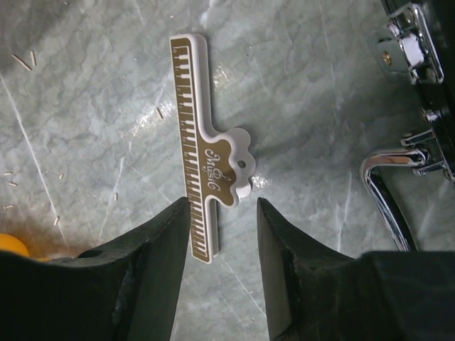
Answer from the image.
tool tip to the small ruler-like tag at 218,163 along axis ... 2.4 centimetres
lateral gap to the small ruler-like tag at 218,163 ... Left by 0.3 centimetres
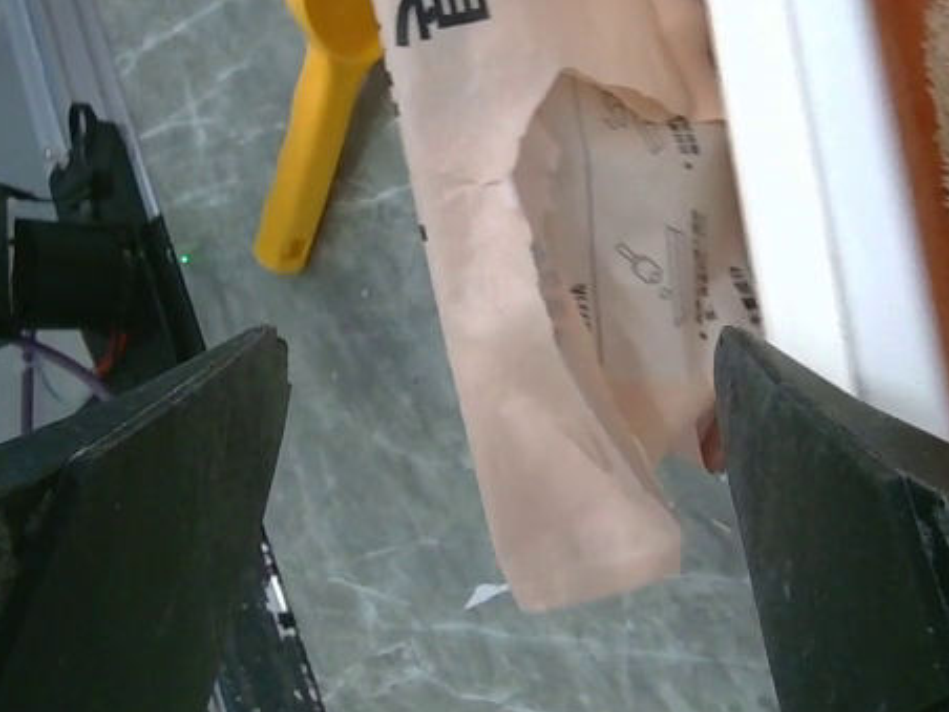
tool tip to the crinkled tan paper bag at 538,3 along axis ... 8.6 centimetres
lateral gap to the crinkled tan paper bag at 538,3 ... Right by 0.7 centimetres
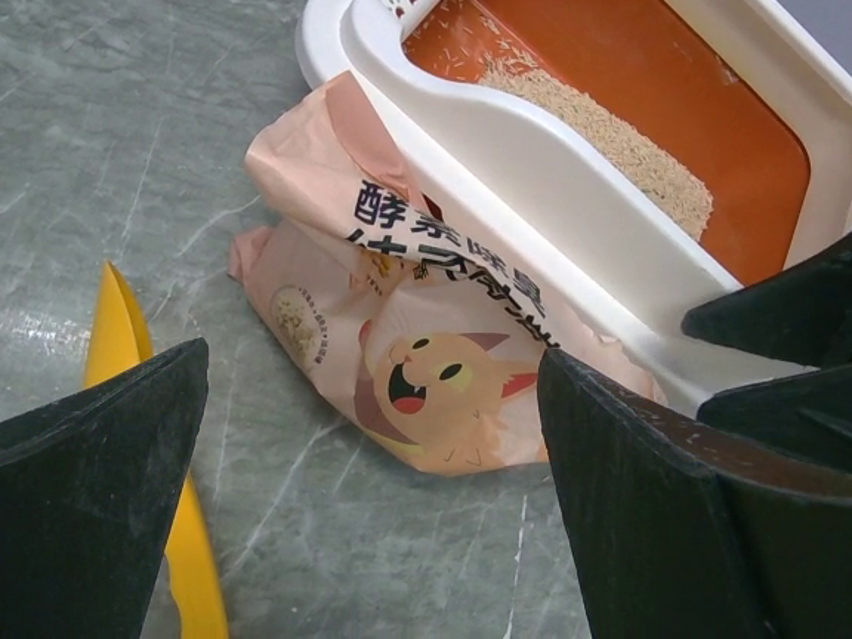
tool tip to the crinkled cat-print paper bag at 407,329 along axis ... 8.6 centimetres
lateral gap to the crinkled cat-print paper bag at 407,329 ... Right by 1.1 centimetres
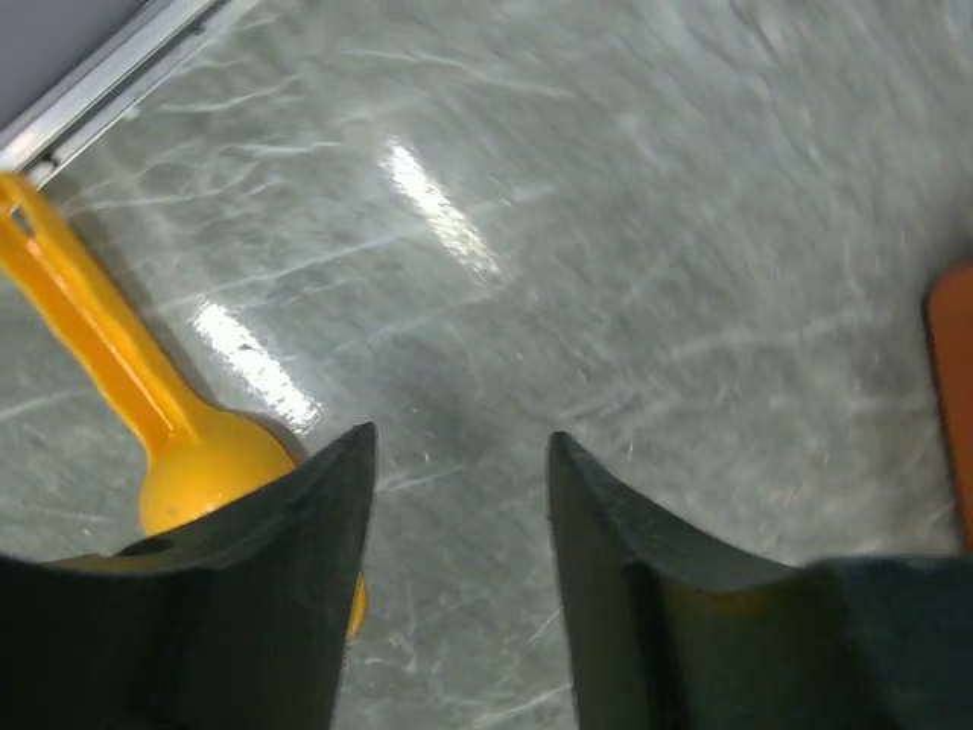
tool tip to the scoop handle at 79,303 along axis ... 7.6 centimetres
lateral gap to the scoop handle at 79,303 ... Left by 14.7 centimetres
